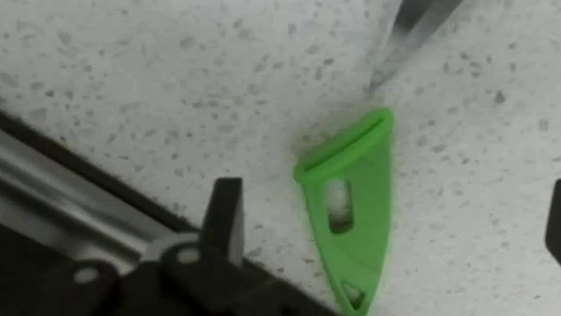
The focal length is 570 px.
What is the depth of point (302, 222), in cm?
18.6
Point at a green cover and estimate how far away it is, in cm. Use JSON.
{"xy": [348, 159], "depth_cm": 16.3}
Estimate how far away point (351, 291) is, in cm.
20.6
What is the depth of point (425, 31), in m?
0.141
